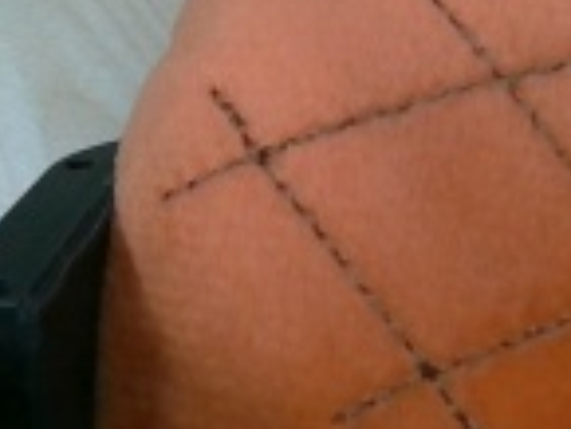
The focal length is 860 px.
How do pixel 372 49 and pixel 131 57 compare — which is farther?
pixel 131 57

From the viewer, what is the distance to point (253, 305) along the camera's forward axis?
68 millimetres

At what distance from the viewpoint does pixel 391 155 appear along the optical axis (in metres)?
0.07

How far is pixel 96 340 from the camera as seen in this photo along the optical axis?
0.08 meters

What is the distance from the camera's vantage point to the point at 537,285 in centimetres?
6.5

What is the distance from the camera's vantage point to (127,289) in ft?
0.25

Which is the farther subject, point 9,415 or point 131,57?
point 131,57

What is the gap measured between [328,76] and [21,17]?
89 mm

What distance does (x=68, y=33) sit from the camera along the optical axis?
0.452 ft

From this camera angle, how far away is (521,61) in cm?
6.4

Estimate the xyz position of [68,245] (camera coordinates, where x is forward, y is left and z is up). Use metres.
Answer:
(0.076, 0.019, -0.003)

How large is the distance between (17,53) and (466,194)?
3.77 inches

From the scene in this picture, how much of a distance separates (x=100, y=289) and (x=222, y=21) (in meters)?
0.03

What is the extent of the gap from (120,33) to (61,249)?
0.07 metres

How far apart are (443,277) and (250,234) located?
1.5cm

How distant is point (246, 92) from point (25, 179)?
0.248 ft

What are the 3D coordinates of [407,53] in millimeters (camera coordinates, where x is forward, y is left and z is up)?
(65, -9, 12)

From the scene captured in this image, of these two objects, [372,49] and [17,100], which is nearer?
[372,49]

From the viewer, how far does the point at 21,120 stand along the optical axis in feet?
0.45

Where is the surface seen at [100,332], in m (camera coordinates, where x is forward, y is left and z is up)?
(0.081, 0.017, -0.011)

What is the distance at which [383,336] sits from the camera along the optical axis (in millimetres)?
67
